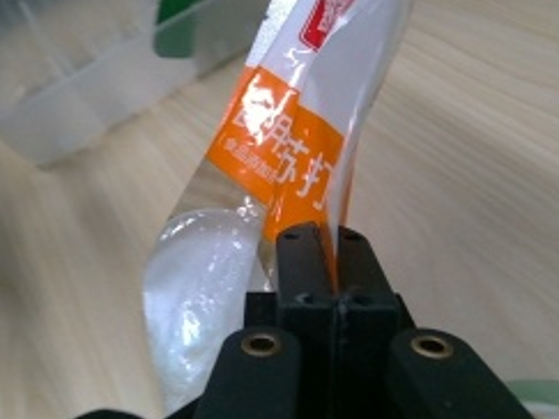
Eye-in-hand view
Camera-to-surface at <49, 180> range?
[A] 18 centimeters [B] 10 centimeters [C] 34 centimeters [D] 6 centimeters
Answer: [C]
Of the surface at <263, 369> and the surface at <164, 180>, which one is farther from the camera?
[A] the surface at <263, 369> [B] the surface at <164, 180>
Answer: [B]
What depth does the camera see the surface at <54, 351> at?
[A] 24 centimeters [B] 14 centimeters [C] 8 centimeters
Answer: [A]
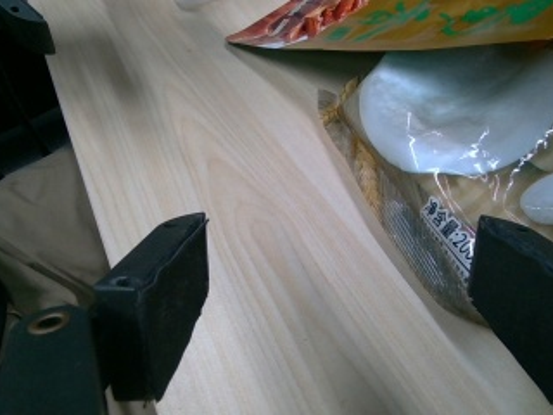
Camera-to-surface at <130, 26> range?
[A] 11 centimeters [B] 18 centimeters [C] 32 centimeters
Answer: [C]
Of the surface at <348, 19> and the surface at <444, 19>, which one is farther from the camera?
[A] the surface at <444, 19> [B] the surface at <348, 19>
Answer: [B]
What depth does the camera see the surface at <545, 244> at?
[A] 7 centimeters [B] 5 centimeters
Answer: [A]
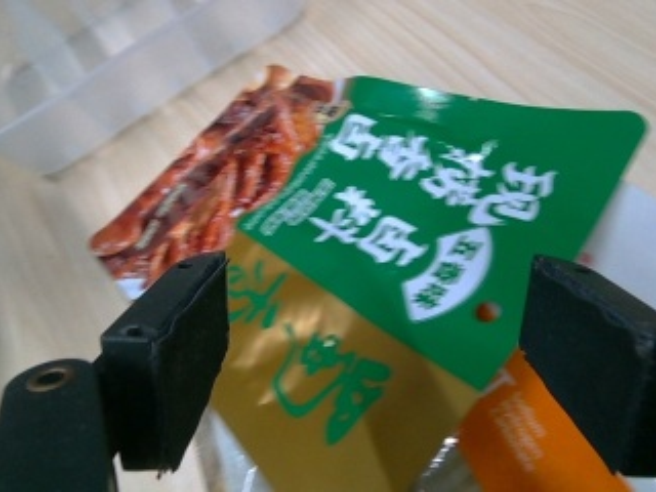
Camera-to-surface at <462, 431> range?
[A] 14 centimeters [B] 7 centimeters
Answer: [A]
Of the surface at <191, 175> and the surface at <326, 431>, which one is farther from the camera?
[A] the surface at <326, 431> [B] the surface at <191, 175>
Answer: [B]
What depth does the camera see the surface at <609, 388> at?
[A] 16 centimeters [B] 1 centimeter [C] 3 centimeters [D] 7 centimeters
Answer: [D]
